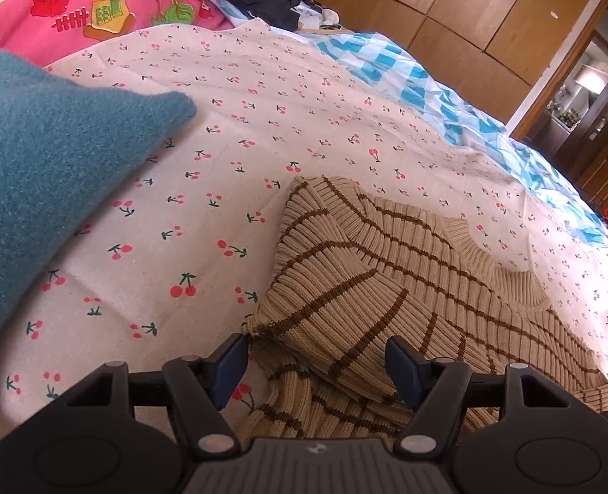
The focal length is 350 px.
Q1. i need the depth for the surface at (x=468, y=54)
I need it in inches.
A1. 70.1 in

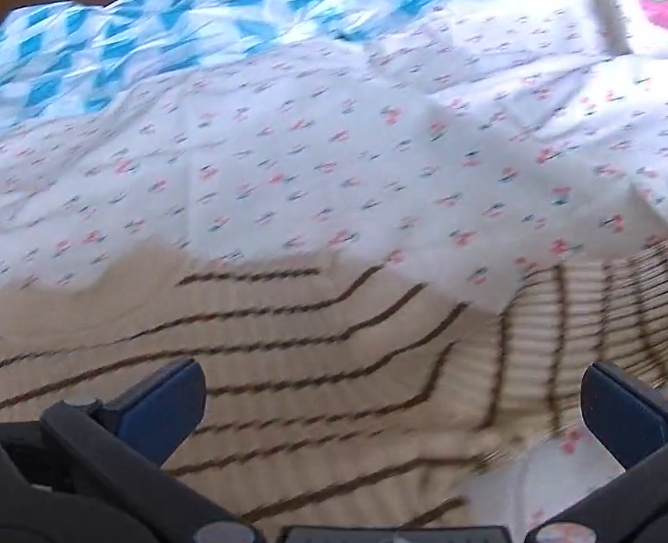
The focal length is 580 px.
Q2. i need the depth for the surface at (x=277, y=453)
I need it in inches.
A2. 9.6 in

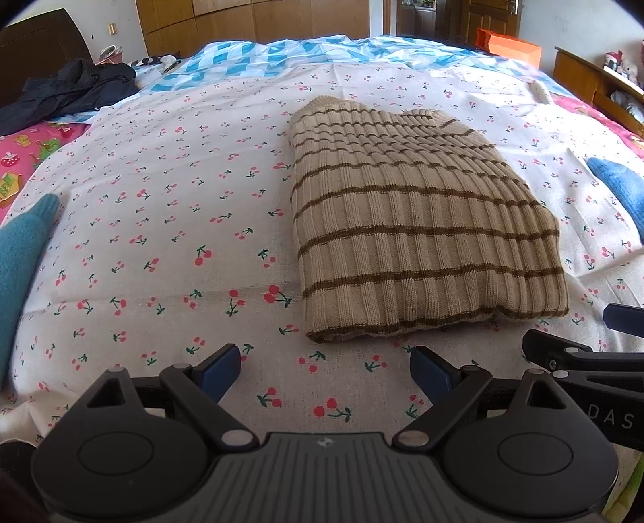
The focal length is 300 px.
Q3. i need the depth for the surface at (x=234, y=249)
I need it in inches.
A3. 8.5 in

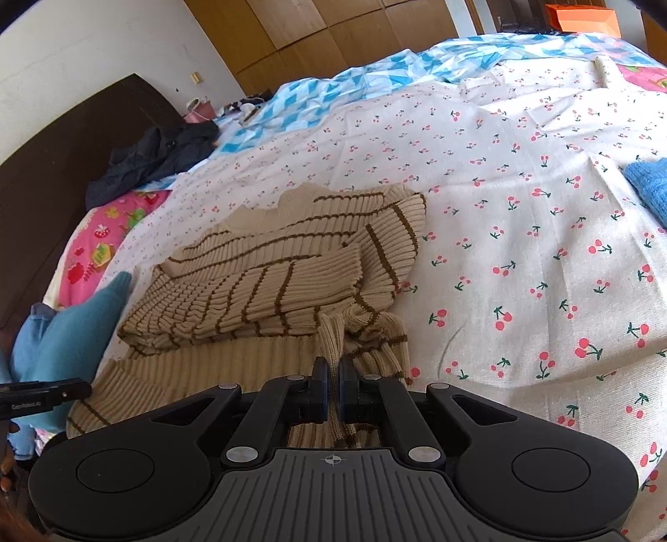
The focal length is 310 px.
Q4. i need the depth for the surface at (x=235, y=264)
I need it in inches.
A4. 13.9 in

